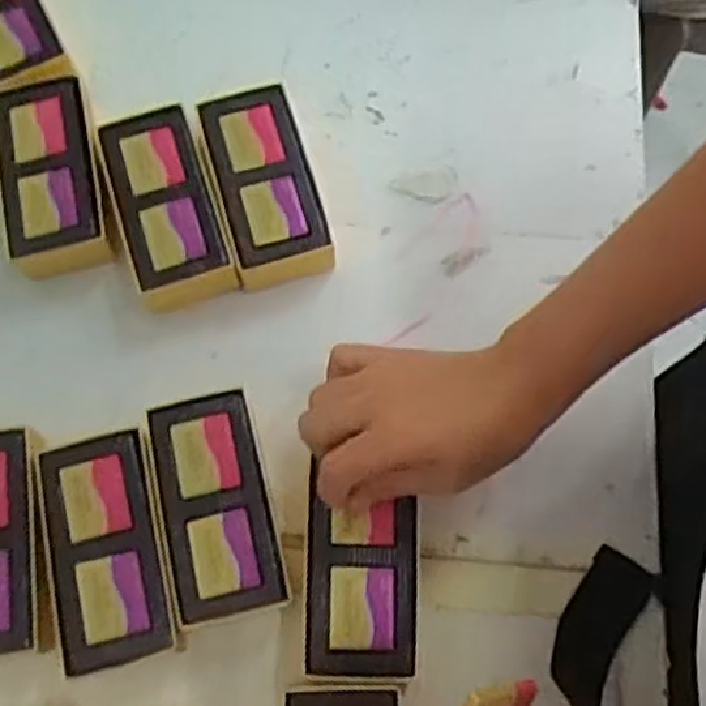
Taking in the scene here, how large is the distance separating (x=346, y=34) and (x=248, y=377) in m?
0.236

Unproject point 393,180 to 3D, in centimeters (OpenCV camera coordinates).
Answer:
(2.4, -10.4, 52.3)

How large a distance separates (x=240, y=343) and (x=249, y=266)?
49mm

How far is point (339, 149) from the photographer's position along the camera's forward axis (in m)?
0.531

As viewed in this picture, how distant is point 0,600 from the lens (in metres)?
0.418

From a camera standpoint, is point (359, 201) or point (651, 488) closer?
point (651, 488)

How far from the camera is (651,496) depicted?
18.27 inches

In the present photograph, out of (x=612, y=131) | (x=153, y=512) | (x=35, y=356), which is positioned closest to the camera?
(x=153, y=512)

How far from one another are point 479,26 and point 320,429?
30.9cm

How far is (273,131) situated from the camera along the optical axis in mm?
502

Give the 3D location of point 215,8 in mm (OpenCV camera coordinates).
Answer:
(-90, -227, 564)

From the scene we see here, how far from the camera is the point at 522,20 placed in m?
0.567

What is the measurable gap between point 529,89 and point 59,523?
0.380 metres

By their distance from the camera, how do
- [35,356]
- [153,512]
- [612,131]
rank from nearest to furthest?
[153,512]
[35,356]
[612,131]

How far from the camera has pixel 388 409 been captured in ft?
1.285

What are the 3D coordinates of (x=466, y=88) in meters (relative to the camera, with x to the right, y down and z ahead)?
(0.071, -0.167, 0.548)

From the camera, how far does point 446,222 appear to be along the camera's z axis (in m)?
0.514

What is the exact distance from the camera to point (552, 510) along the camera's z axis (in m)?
0.463

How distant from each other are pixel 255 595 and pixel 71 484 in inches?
4.33

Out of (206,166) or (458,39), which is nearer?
(206,166)

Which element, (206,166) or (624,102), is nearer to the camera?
(206,166)

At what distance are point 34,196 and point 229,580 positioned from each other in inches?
9.55

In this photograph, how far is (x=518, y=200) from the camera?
522 mm
